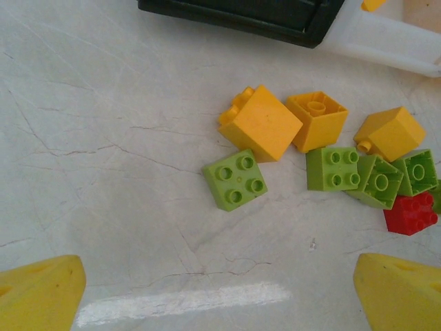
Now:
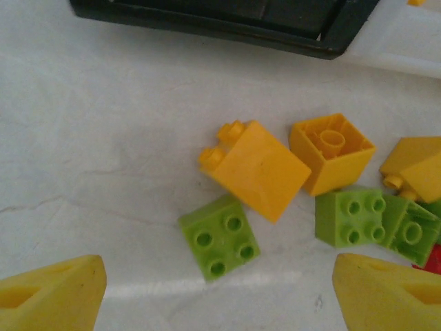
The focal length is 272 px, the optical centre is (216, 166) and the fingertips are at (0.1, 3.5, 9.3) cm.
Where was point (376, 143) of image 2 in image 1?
[348, 109]
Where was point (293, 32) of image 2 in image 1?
[286, 25]
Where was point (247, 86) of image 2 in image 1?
[251, 70]
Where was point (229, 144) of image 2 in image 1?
[242, 103]
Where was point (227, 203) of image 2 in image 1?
[240, 150]
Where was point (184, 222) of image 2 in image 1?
[208, 165]
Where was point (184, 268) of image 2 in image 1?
[206, 208]
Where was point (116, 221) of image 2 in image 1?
[155, 166]
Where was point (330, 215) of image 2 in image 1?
[318, 167]
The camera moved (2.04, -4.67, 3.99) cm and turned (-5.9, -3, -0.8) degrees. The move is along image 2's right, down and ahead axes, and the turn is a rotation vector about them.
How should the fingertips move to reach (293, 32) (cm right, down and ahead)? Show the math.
In image 1: (286, 25)
Lens distortion: small
With the camera's turn undone = (286, 25) rotated by (5.9, 3, 0.8) degrees = (309, -14)
Disparity in y = -14 - 32 = -46 px
Pixels from centre = -14 - 166 = -180 px
Depth = (focal length · move down - pixels from centre · move ahead) / disparity = (272 · (-4.67) - (-180) · 3.99) / (-46) = (-1270.24 - (-718.2)) / (-46) = -552.04 / (-46) = 12.0 cm
Right of the camera = (x - centre x) · depth / focal length = (293 - 216) · 12.0 / 272 = 3.4 cm
Down from the camera = (y - centre y) · depth / focal length = (32 - 166) · 12.0 / 272 = -5.9 cm
From the fingertips = (right, down, depth) - fingertips = (3.4, -5.9, 12.0) - (0.1, 3.5, 9.3) = (3.3, -9.4, 2.7) cm
Between the fingers? no
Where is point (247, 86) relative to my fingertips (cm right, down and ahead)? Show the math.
In image 1: (251, 70)
Lens distortion: small
With the camera's turn undone = (251, 70) rotated by (5.9, 3, 0.8) degrees = (269, 37)
Disparity in y = 37 - 86 = -49 px
Pixels from centre = 37 - 166 = -129 px
Depth = (focal length · move down - pixels from centre · move ahead) / disparity = (272 · (-4.67) - (-129) · 3.99) / (-49) = (-1270.24 - (-514.71)) / (-49) = -755.53 / (-49) = 15.4 cm
Right of the camera = (x - centre x) · depth / focal length = (247 - 216) · 15.4 / 272 = 1.8 cm
Down from the camera = (y - centre y) · depth / focal length = (86 - 166) · 15.4 / 272 = -4.5 cm
From the fingertips = (right, down, depth) - fingertips = (1.8, -4.5, 15.4) - (0.1, 3.5, 9.3) = (1.7, -8.0, 6.1) cm
Between the fingers? no
